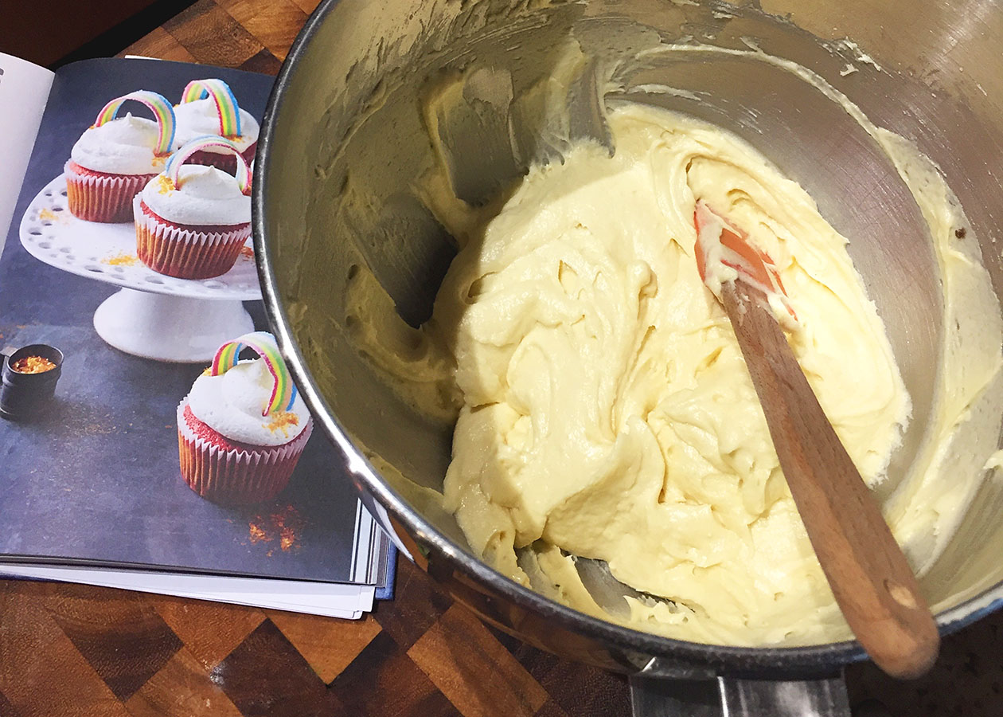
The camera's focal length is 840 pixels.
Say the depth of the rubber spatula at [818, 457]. 30.1cm
